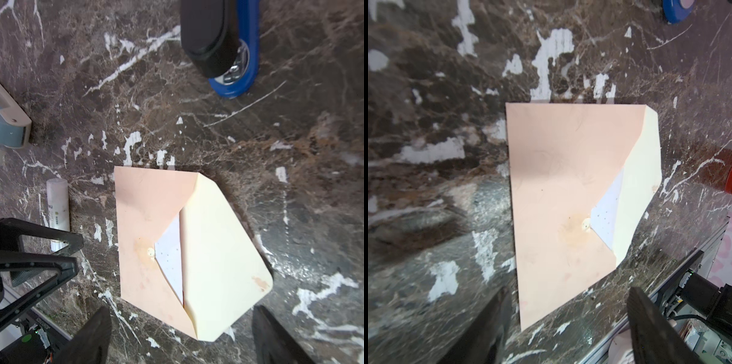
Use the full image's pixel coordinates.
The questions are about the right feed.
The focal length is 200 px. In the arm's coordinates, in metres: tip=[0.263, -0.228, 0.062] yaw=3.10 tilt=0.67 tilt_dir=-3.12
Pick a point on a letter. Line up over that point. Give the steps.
Letter: pixel (607, 211)
Going straight down, the gripper lands at: (515, 237)
Offset right in the picture ≈ 0.087 m
Offset up in the picture ≈ -0.013 m (measured parallel to the ground, though from here the point appears above the landing spot)
Picture right, in the arm's axes = (cos(yaw), sin(yaw)) = (cos(3.10), sin(3.10)) = (-0.999, 0.042)
Picture up, in the arm's axes = (-sin(yaw), cos(yaw)) = (-0.042, -0.999)
Move = offset right × picture right + offset up × picture up = 0.087 × (-0.999, 0.042) + (-0.013) × (-0.042, -0.999) = (-0.086, 0.017) m
Target = tip + move = (0.263, -0.228) + (-0.086, 0.017) = (0.177, -0.211) m
Length of the move = √((-0.086)² + 0.017²) = 0.088 m
Lined up before moving (within 0.02 m)? 0.088 ≥ 0.02, so no
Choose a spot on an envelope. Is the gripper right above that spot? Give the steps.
Envelope: pixel (553, 173)
Going straight down, the gripper lands at: (515, 237)
Offset right in the picture ≈ 0.030 m
Offset up in the picture ≈ 0.034 m
Picture right, in the arm's axes = (cos(yaw), sin(yaw)) = (cos(3.10), sin(3.10)) = (-0.999, 0.042)
Picture up, in the arm's axes = (-sin(yaw), cos(yaw)) = (-0.042, -0.999)
Move = offset right × picture right + offset up × picture up = 0.030 × (-0.999, 0.042) + 0.034 × (-0.042, -0.999) = (-0.031, -0.033) m
Target = tip + move = (0.263, -0.228) + (-0.031, -0.033) = (0.232, -0.261) m
Length of the move = √((-0.031)² + (-0.033)²) = 0.045 m
Lined up (within 0.02 m)? 0.045 ≥ 0.02, so no
